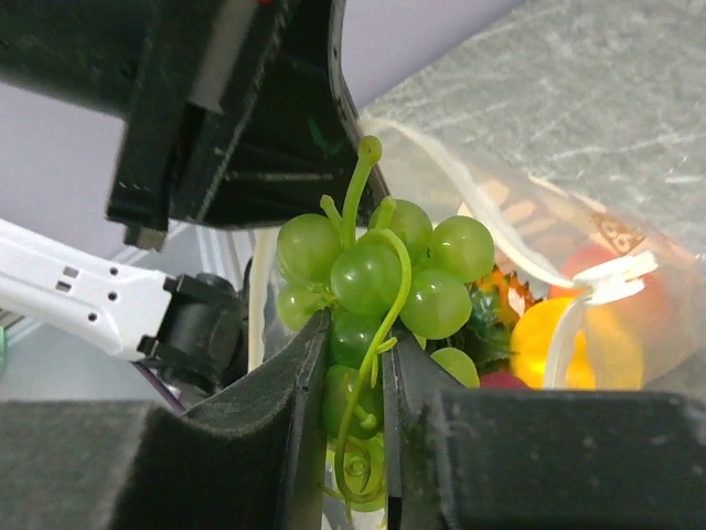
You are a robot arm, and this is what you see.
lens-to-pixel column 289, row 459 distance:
6.8 cm
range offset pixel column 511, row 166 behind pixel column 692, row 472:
43.9 cm
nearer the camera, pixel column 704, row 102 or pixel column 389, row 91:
pixel column 704, row 102
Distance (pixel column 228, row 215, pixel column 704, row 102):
45.0 cm
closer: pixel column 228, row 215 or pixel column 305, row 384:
pixel column 305, row 384
